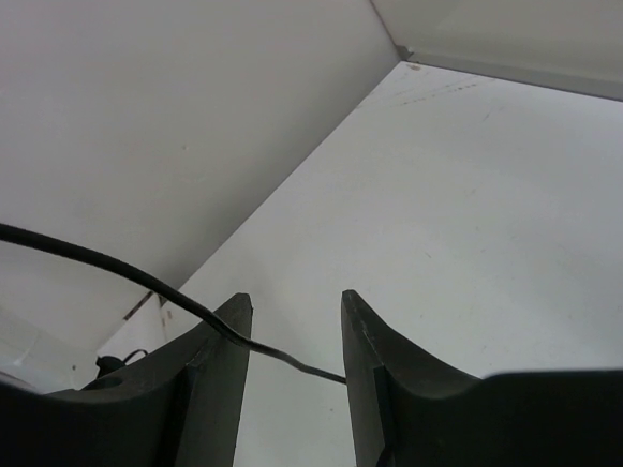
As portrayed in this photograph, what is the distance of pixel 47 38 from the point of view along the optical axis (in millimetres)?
654

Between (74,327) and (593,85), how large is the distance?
992 millimetres

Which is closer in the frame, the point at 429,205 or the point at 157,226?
the point at 429,205

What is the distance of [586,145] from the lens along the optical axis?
0.47 meters

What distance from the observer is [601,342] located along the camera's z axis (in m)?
0.35

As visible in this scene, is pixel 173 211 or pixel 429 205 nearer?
pixel 429 205

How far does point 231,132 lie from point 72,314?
49.9 cm

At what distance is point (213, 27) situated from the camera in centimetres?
74.7

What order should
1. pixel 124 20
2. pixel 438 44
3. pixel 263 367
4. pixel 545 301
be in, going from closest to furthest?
pixel 545 301 < pixel 263 367 < pixel 124 20 < pixel 438 44

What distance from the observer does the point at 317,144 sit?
0.93 meters

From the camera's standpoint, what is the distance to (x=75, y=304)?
0.86 meters

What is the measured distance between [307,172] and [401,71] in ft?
0.87

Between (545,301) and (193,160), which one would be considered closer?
(545,301)

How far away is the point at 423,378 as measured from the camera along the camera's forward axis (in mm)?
73

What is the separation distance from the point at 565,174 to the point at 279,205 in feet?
1.57

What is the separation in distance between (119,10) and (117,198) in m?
0.32

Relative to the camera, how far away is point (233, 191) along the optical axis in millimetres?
896

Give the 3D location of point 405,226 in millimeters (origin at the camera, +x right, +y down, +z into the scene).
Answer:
(126, -9, 568)

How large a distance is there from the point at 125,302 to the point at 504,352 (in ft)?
2.55

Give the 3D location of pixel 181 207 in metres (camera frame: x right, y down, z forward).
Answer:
(-0.264, -0.053, 0.864)

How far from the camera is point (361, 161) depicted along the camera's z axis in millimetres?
721

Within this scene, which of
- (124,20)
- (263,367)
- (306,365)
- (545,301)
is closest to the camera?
(545,301)

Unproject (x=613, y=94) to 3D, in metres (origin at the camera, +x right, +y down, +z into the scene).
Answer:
(0.350, -0.161, 0.490)
